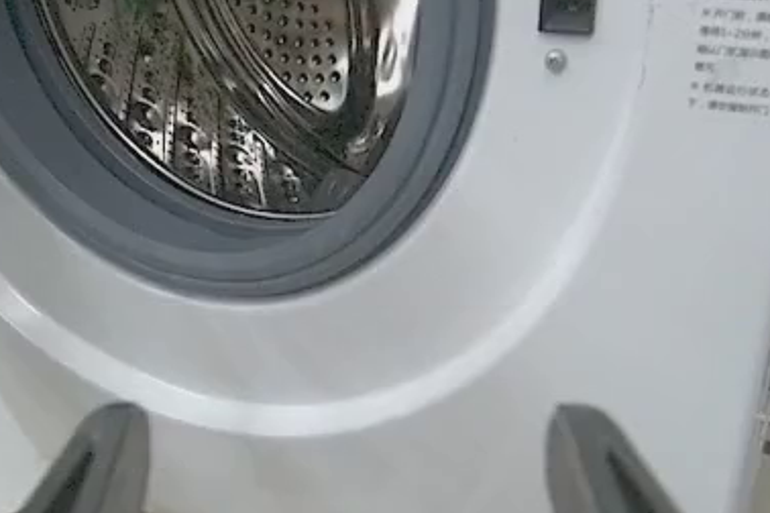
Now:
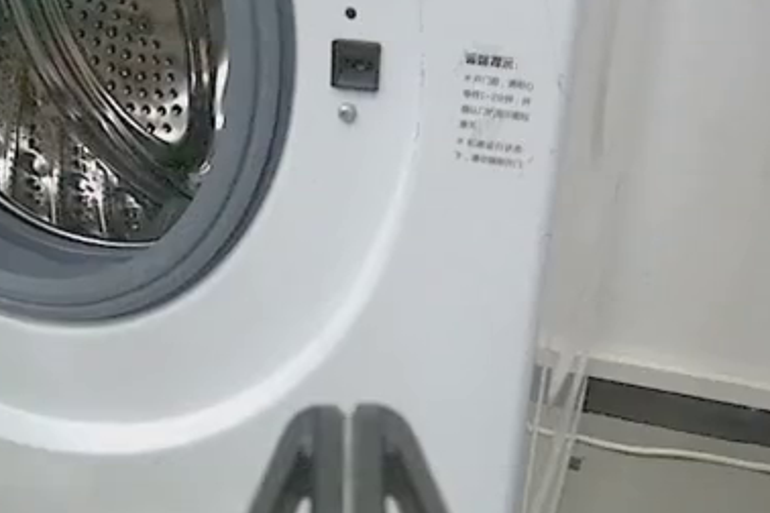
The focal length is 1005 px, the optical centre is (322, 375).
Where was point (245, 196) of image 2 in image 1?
[437, 157]
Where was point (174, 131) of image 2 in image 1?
[332, 99]
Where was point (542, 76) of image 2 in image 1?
out of view
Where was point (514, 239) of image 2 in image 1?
[755, 196]
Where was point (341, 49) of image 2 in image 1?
out of view
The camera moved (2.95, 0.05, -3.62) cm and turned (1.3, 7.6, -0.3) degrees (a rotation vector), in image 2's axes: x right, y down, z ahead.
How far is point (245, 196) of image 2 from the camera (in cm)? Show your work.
Match in image 1: (437, 157)
Lens distortion: small
With the camera's turn undone = (437, 157) rotated by (-1.3, -7.6, 0.3) degrees = (304, 182)
Parallax in x = 304 - 245 = 59 px
Pixels from centre = 304 - 322 = -18 px
Depth = (focal length × move right - pixels from centre × move ahead) / parallax = (1005 × 2.95 - (-18) × (-3.62)) / 59 = (2964.75 - 65.16) / 59 = 2899.59 / 59 = 49.1 cm
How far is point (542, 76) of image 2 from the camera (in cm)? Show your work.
Match in image 1: out of view, so can't triangulate
Depth ≈ 40.2 cm
